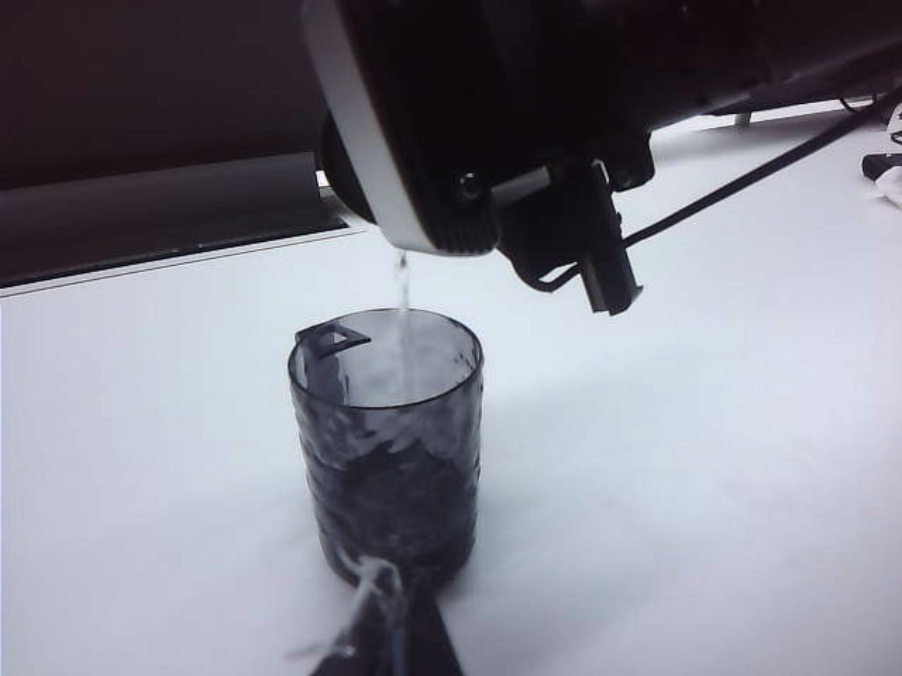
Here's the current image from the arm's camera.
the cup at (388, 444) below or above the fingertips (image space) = above
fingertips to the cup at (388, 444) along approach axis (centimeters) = 12
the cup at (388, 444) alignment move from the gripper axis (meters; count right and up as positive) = -0.02, -0.06
